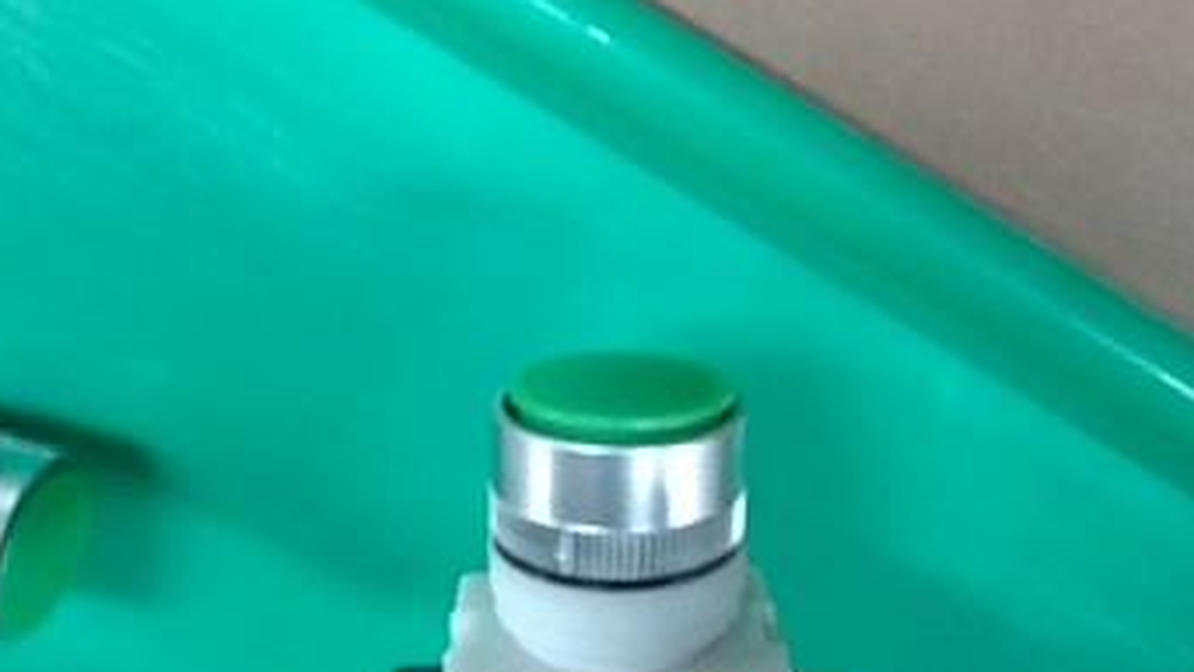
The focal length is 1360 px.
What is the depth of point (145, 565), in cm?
20.8
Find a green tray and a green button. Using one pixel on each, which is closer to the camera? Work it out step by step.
Green tray: pixel (29, 50), depth ~ 19.0 cm
Green button: pixel (597, 397), depth ~ 14.3 cm
Depths: 14.3 < 19.0
Answer: green button
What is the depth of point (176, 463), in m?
0.20
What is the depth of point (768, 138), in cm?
16.3
